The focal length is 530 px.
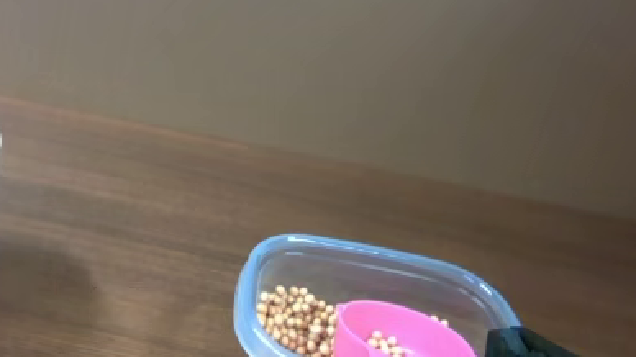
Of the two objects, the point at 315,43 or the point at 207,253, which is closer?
the point at 207,253

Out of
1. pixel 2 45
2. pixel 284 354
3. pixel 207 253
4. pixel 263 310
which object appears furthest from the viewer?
pixel 2 45

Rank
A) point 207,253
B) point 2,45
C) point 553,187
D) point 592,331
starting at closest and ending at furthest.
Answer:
point 207,253 < point 592,331 < point 2,45 < point 553,187

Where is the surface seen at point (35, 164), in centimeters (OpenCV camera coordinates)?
(-26.8, -1.3, 47.2)

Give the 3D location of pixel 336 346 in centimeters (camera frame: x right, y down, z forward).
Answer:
(0.9, 9.2, 30.1)

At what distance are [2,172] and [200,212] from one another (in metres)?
0.18

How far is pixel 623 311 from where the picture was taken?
0.51 meters

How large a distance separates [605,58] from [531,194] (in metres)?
0.17

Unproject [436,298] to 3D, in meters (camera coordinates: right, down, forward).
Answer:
(0.074, 0.077, 0.359)

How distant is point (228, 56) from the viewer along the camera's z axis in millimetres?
585

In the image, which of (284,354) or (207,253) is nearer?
(284,354)

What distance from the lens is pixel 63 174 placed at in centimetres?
47.0

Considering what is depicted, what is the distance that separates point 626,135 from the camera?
655 mm

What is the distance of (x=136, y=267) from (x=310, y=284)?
0.13 metres

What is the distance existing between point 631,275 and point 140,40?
56.4 centimetres

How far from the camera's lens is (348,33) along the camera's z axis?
582 mm

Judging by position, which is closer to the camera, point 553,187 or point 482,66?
point 482,66

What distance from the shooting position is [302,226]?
49.9 centimetres

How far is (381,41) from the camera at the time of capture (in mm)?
588

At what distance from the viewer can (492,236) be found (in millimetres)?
575

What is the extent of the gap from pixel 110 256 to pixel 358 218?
247 millimetres

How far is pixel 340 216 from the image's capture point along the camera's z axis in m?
0.53

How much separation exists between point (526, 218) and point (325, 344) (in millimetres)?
386
